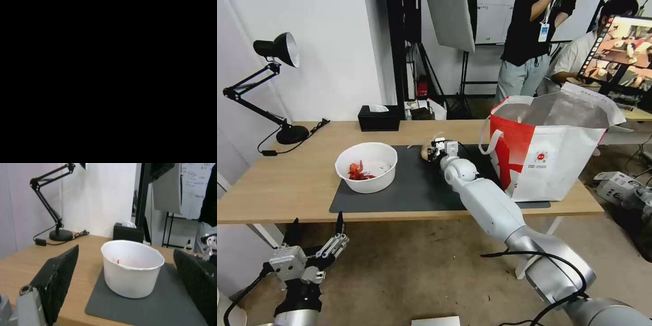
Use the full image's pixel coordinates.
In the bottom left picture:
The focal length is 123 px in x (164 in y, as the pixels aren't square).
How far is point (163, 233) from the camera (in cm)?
269.1
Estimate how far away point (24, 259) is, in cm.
54.0
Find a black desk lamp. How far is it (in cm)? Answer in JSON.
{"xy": [61, 235], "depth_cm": 78.1}
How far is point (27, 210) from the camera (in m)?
0.956
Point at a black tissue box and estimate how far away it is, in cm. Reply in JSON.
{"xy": [128, 233], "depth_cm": 79.5}
